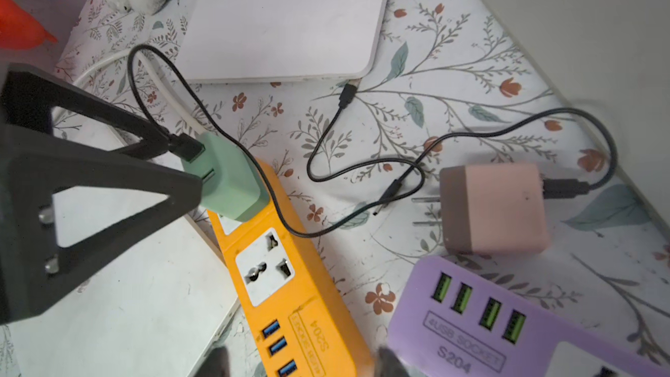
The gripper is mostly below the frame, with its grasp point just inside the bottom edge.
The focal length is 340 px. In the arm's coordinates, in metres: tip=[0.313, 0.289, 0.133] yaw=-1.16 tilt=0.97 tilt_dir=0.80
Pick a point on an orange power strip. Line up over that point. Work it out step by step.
Orange power strip: pixel (309, 316)
Where the gripper would land: (404, 353)
Gap right in the picture ≈ -0.043 m
Gap up in the picture ≈ 0.017 m
Picture right, in the arm's axes = (cos(yaw), sin(yaw)) = (cos(-1.16), sin(-1.16)) = (0.399, -0.917)
Picture up, in the arm's axes = (-sin(yaw), cos(yaw)) = (0.917, 0.399)
Move = gap right × picture right + gap up × picture up = -0.043 × (0.399, -0.917) + 0.017 × (0.917, 0.399) = (-0.002, 0.046) m
Goal = tip + move = (0.313, 0.289) + (-0.002, 0.046) = (0.311, 0.335) m
Distance to move = √((-0.002)² + 0.046²) = 0.046 m
Already lined up (within 0.02 m)? 0.046 ≥ 0.02, so no
